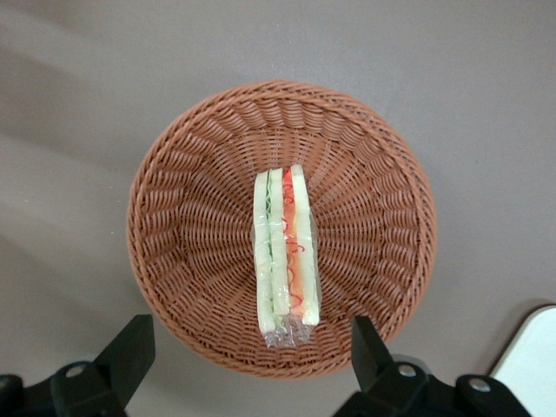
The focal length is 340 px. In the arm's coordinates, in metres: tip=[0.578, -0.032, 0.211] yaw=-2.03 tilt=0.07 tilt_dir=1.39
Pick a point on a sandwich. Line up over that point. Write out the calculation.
Sandwich: at (286, 248)
Where the gripper would land: (273, 251)
Gap right in the picture ≈ 0.010 m
Gap up in the picture ≈ 0.003 m
Picture right, in the arm's axes = (cos(yaw), sin(yaw)) = (cos(-2.03), sin(-2.03)) = (-0.443, -0.896)
Picture up, in the arm's axes = (-sin(yaw), cos(yaw)) = (0.896, -0.443)
Move = gap right × picture right + gap up × picture up = 0.010 × (-0.443, -0.896) + 0.003 × (0.896, -0.443) = (-0.002, -0.010) m
Target = tip + move = (0.578, -0.032) + (-0.002, -0.010) = (0.576, -0.042) m
Distance to move = √((-0.002)² + (-0.010)²) = 0.010 m
Lined up before the move (within 0.02 m)? 0.010 < 0.02, so yes
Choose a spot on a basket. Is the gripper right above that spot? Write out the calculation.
Basket: at (192, 235)
Where the gripper would land: (273, 251)
Gap right in the picture ≈ -0.096 m
Gap up in the picture ≈ -0.009 m, ignoring height (the point only appears above the landing spot because of the viewpoint)
Picture right, in the arm's axes = (cos(yaw), sin(yaw)) = (cos(-2.03), sin(-2.03)) = (-0.443, -0.896)
Picture up, in the arm's axes = (-sin(yaw), cos(yaw)) = (0.896, -0.443)
Move = gap right × picture right + gap up × picture up = -0.096 × (-0.443, -0.896) + (-0.009) × (0.896, -0.443) = (0.034, 0.090) m
Target = tip + move = (0.578, -0.032) + (0.034, 0.090) = (0.612, 0.058) m
Distance to move = √(0.034² + 0.090²) = 0.096 m
Lined up (within 0.02 m)? 0.096 ≥ 0.02, so no
